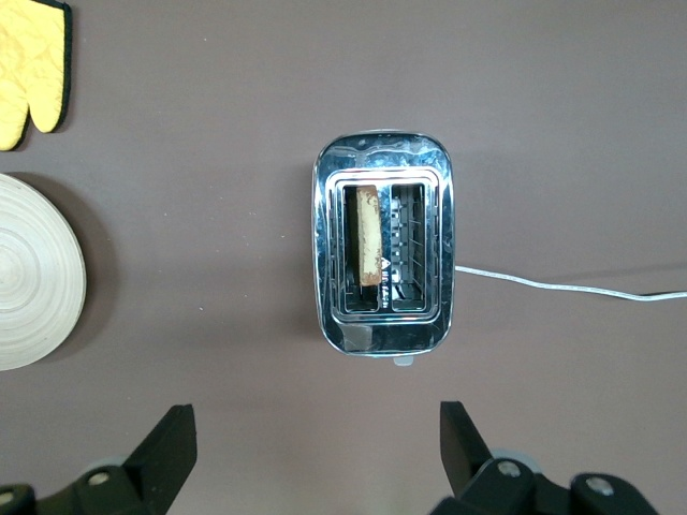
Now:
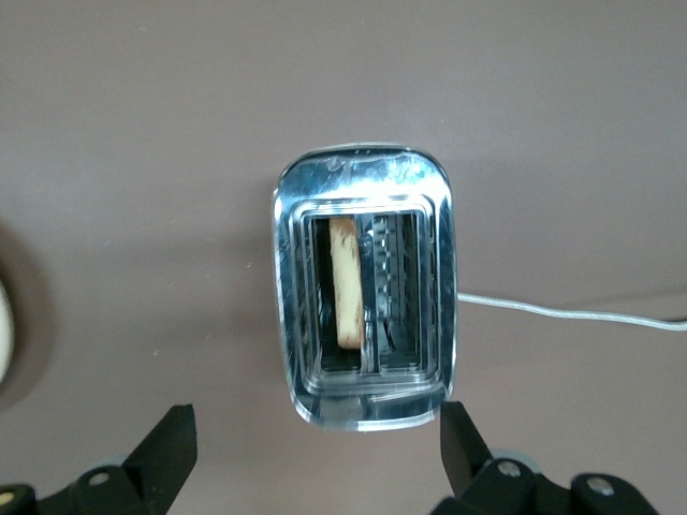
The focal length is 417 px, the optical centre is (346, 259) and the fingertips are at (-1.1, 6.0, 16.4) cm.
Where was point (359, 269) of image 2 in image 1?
[380, 224]
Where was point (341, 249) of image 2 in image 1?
[367, 205]
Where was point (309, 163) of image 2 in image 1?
[343, 143]
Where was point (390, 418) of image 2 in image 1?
[400, 349]
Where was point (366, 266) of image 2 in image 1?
[385, 224]
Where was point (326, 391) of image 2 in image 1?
[350, 322]
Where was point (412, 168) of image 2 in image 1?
[422, 149]
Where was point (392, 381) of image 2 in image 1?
[402, 316]
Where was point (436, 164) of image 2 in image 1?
[441, 147]
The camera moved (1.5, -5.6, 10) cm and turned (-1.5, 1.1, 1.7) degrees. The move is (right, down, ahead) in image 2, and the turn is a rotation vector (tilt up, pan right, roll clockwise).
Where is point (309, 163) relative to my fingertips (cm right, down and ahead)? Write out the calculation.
In image 1: (343, 143)
Lens distortion: small
Without the rotation = (343, 143) rotated by (1.5, -1.1, -1.7) degrees = (331, 131)
Parallax in y = 131 − 163 = -32 px
Pixels from centre = 131 − 259 = -128 px
Depth = (focal length × move down − pixels from centre × move ahead) / parallax = (417 × (-5.6) − (-128) × 10) / (-32) = (-2335.2 − (-1280)) / (-32) = -1055.2 / (-32) = 33.0 cm
Right of the camera = (x − centre x) × depth / focal length = (309 − 346) × 33.0 / 417 = -2.9 cm
Down from the camera = (y − centre y) × depth / focal length = (163 − 259) × 33.0 / 417 = -7.6 cm
From the fingertips = (right, down, depth) − fingertips = (-2.9, -7.6, 33.0) − (-1.1, 6.0, 16.4) = (-1.8, -13.6, 16.6) cm
Between the fingers? no
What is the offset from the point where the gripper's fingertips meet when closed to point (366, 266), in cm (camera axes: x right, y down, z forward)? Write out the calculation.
In image 1: (385, 224)
Lens distortion: small
Without the rotation = (385, 224) rotated by (1.5, -1.1, -1.7) degrees = (376, 212)
Parallax in y = 212 − 266 = -54 px
Pixels from centre = 212 − 259 = -47 px
Depth = (focal length × move down − pixels from centre × move ahead) / parallax = (417 × (-5.6) − (-47) × 10) / (-54) = (-2335.2 − (-470)) / (-54) = -1865.2 / (-54) = 34.5 cm
Right of the camera = (x − centre x) × depth / focal length = (366 − 346) × 34.5 / 417 = 1.7 cm
Down from the camera = (y − centre y) × depth / focal length = (266 − 259) × 34.5 / 417 = 0.6 cm
From the fingertips = (right, down, depth) − fingertips = (1.7, 0.6, 34.5) − (-1.1, 6.0, 16.4) = (2.8, -5.4, 18.1) cm
Between the fingers? no
